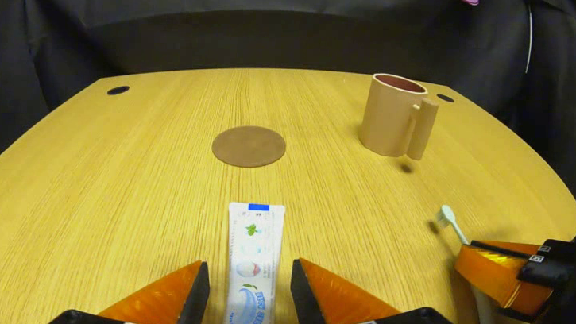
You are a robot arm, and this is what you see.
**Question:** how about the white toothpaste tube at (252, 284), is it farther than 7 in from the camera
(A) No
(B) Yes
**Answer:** A

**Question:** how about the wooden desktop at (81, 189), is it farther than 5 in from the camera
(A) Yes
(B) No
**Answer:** A

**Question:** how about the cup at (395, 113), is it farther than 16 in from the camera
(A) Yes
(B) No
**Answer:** B

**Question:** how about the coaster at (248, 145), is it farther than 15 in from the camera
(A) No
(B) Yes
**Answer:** A

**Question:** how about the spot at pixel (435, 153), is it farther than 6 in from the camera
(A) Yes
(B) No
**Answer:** A

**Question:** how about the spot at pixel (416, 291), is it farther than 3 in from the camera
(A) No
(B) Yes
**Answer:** B

